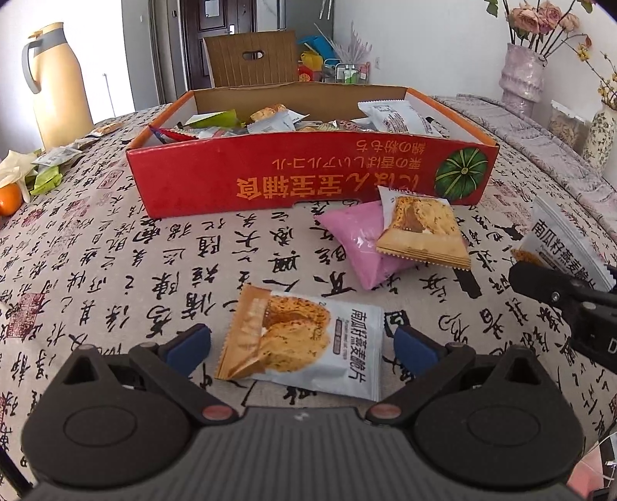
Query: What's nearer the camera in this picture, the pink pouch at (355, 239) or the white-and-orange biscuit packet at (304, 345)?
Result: the white-and-orange biscuit packet
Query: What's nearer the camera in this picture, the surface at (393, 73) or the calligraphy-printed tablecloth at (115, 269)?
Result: the calligraphy-printed tablecloth at (115, 269)
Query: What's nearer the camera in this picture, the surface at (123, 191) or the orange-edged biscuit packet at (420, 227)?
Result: the orange-edged biscuit packet at (420, 227)
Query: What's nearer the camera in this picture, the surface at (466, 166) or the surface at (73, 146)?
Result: the surface at (466, 166)
